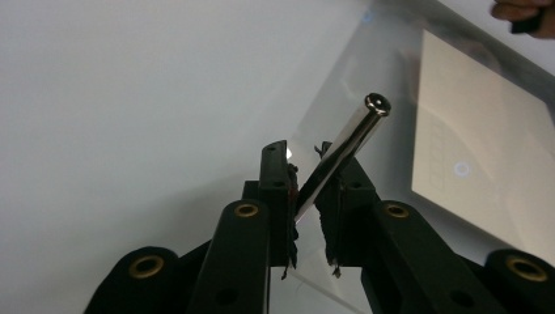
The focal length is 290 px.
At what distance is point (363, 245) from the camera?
0.08 m

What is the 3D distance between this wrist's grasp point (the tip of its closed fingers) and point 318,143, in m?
0.08

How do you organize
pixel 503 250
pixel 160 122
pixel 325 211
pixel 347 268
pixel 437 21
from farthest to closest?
pixel 437 21, pixel 160 122, pixel 347 268, pixel 325 211, pixel 503 250

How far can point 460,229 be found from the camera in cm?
17.8

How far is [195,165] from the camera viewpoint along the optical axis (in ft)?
0.51

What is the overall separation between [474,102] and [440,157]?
0.319ft

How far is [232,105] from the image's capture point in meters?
0.19

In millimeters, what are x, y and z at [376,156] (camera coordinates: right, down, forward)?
(66, -1, 191)

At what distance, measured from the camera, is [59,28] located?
0.19 m

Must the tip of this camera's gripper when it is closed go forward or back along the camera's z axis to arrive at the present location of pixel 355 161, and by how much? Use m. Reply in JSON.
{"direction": "back", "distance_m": 0.020}

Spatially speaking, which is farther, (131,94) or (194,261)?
(131,94)

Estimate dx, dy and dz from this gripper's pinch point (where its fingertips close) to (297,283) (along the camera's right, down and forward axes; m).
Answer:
(0.000, 0.052, 0.020)

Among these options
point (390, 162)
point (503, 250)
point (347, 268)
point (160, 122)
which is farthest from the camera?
point (390, 162)

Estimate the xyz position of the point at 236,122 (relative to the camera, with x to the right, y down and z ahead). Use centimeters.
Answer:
(-2.6, -2.2, 17.9)

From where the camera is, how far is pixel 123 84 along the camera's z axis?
0.17 m

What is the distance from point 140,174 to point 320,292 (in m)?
0.11

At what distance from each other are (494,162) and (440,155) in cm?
5.0

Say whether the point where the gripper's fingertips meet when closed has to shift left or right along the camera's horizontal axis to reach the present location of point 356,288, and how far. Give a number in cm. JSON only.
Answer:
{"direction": "right", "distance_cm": 2.9}

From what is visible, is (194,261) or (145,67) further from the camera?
(145,67)

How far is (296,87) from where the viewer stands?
0.21 m

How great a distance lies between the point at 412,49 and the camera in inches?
11.38

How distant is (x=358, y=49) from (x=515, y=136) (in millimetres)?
157

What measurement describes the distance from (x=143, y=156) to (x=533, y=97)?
0.37 meters

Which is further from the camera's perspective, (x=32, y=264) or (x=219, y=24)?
(x=219, y=24)

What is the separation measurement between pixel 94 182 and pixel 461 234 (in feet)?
0.69

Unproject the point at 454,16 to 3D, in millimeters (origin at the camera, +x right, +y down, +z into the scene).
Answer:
(231, -184, 367)

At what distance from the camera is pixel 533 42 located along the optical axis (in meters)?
0.39
